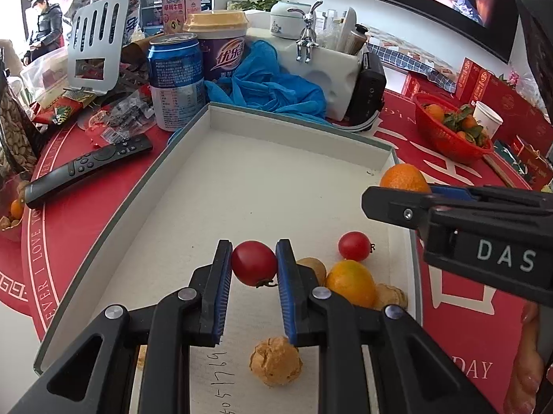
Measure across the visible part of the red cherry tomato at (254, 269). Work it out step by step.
True span ≈ 2.2 cm
Edges: (254, 240), (254, 286)
Apparent span = 286 - 240 = 46 px
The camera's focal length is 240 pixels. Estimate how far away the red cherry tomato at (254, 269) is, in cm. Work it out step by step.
Distance = focal length × true span / apparent span = 240 × 2.2 / 46 = 11.5 cm
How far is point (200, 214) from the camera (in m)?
0.19
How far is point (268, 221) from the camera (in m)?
0.19
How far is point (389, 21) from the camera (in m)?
1.25
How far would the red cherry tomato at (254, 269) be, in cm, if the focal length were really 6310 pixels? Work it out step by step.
Distance = focal length × true span / apparent span = 6310 × 2.2 / 46 = 301.8 cm
